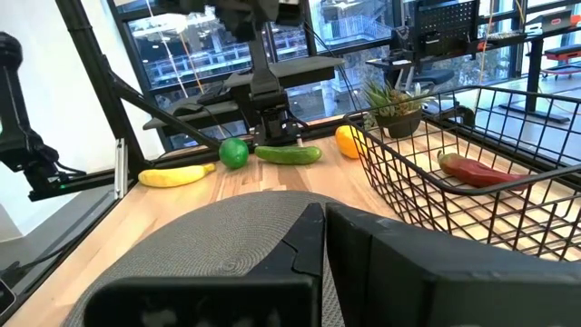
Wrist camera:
Which way in the image would the green cucumber @ [283, 154] need to slide to cover the small potted plant @ [396, 116], right or left?
right
Compared with the green lime @ [232, 153], which side edge of the frame is the small potted plant @ [396, 116] farther from, right or left?
left
